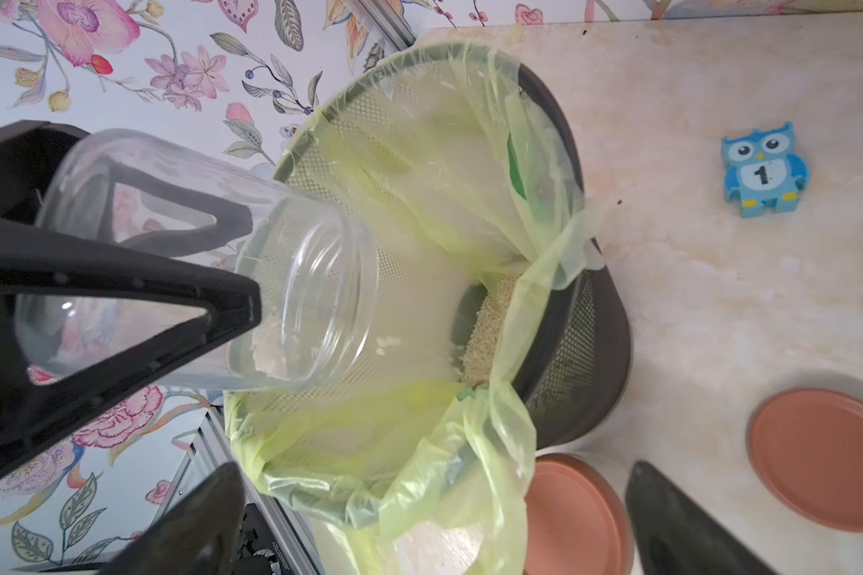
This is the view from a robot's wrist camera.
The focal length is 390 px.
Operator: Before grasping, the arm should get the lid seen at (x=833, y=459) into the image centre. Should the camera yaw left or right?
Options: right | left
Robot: right
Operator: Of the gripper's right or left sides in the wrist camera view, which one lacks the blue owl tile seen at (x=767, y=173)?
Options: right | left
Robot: left
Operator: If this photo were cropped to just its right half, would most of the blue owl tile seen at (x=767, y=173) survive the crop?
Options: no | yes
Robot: yes
